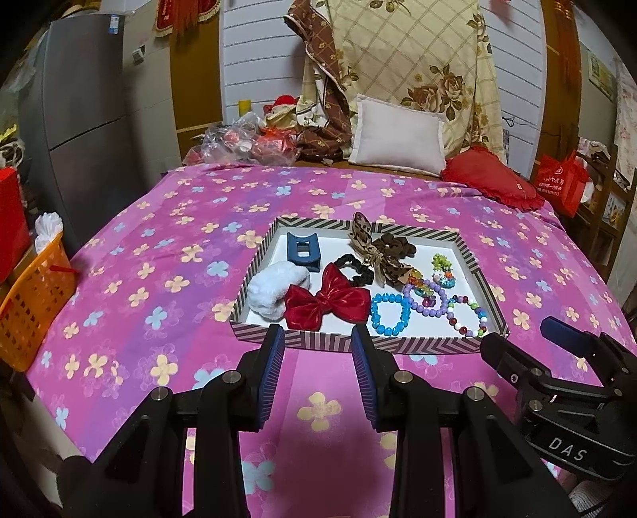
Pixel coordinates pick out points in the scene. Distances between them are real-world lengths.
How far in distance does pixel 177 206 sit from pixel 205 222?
156 millimetres

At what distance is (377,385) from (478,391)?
37 millimetres

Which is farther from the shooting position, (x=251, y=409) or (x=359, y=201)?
(x=359, y=201)

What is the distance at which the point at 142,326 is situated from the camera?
273 millimetres

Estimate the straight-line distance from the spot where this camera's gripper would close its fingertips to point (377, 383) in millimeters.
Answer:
58

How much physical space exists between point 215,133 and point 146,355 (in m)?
0.85

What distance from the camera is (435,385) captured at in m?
0.22

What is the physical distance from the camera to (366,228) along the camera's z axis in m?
0.38

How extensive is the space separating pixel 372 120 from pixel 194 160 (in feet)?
2.58

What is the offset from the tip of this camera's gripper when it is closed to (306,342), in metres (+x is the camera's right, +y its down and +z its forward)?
(-0.012, 0.043, 0.118)

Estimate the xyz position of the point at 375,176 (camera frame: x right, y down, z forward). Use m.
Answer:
(0.168, -0.272, 0.685)

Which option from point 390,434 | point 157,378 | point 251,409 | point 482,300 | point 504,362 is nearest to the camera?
point 251,409

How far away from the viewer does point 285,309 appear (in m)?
0.29

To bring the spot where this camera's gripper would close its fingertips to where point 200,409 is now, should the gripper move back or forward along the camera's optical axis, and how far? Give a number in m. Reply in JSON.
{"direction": "back", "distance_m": 0.073}

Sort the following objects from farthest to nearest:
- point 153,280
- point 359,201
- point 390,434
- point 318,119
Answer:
point 318,119, point 359,201, point 153,280, point 390,434

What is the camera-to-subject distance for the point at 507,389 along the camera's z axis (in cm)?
20.1

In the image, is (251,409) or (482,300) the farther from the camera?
(482,300)

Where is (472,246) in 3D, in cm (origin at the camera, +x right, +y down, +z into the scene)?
(31.0, -4.3, 42.5)

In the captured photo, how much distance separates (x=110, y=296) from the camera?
309mm

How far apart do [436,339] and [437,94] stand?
3.669ft

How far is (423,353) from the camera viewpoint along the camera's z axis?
9.79 inches

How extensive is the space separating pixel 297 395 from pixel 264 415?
0.557 ft

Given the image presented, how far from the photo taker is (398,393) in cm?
7.0

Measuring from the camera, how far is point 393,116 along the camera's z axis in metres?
0.89

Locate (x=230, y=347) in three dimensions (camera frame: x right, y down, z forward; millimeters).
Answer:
(-103, 92, 262)

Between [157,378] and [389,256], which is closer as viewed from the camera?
[157,378]

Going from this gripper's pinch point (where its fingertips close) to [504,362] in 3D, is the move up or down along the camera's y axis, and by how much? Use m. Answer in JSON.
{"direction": "down", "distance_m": 0.018}
